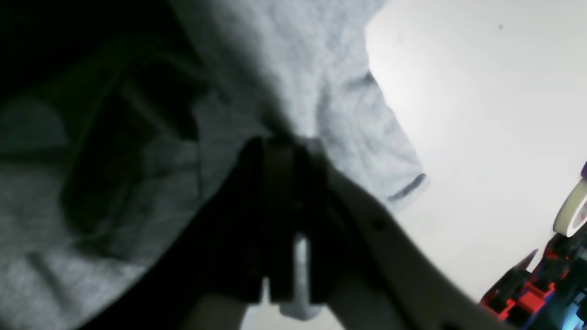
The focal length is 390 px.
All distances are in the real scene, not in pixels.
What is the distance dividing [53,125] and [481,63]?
0.862ft

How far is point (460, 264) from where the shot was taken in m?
0.445

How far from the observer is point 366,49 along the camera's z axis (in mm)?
186

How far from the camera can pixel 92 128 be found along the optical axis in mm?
124

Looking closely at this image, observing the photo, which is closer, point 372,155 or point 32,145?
point 32,145

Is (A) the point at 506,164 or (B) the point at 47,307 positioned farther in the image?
(A) the point at 506,164

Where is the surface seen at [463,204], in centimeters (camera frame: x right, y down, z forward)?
(16.5, 3.8, 37.0)

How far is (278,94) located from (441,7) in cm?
15.0

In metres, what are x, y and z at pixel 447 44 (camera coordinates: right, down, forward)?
(0.094, -0.073, 0.241)

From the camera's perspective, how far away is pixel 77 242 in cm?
13.8

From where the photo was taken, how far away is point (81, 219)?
0.135 metres

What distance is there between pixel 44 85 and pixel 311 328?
25.8 centimetres

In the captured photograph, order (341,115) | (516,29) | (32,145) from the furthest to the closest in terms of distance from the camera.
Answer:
(516,29) > (341,115) > (32,145)

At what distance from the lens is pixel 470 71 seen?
271 mm

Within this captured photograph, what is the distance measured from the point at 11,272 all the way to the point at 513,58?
1.098 ft

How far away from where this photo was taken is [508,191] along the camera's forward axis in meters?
0.434

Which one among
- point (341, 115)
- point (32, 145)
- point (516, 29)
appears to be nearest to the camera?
point (32, 145)

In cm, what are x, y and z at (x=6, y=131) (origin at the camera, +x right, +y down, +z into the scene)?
(-8.0, -0.9, 10.9)

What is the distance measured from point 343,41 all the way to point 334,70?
0.013m

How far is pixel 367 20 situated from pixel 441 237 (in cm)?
26.5

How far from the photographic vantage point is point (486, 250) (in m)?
0.482

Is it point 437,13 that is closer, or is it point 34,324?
point 34,324

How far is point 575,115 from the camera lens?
45.6 centimetres
